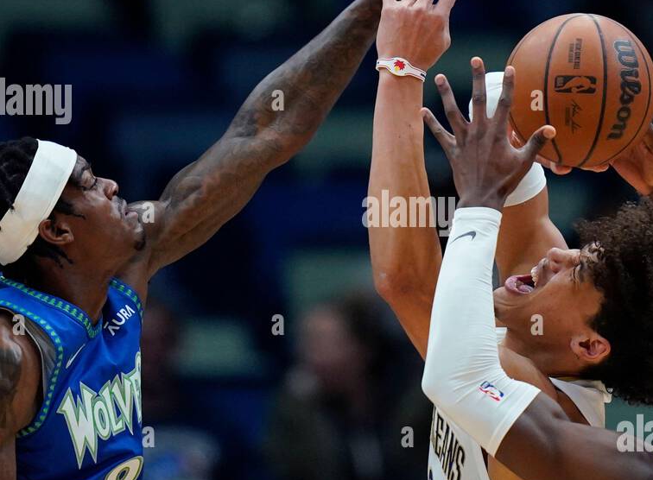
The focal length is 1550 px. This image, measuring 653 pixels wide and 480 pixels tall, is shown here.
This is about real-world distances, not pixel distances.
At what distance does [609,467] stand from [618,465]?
22 millimetres

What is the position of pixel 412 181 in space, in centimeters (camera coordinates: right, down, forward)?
(19, -13, 349)

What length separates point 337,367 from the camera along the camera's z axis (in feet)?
20.6

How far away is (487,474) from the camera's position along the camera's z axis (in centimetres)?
361

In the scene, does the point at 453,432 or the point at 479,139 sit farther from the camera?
the point at 453,432

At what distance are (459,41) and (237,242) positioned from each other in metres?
1.57

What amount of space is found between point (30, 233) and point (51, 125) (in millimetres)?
3536

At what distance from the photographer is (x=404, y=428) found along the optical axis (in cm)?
608

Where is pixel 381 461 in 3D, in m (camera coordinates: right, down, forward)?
(0.22, 0.88, 6.14)

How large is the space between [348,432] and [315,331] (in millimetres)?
480

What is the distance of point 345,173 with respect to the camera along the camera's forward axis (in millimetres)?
7258

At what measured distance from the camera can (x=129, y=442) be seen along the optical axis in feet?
12.4

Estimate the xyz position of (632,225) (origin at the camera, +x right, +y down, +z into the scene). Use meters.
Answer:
(0.75, -0.03, 3.75)

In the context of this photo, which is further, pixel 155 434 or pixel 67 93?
pixel 67 93

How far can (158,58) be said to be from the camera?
25.5 feet

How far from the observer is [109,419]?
12.3 ft

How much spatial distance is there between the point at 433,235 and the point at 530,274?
349mm

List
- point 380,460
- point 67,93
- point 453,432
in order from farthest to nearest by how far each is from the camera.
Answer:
point 67,93 > point 380,460 > point 453,432

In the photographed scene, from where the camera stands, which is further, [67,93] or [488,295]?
[67,93]

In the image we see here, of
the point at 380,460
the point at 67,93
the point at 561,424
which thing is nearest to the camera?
the point at 561,424

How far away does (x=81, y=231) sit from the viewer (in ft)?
12.4

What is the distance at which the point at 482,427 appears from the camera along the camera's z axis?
3.07 meters

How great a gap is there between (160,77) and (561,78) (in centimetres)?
439
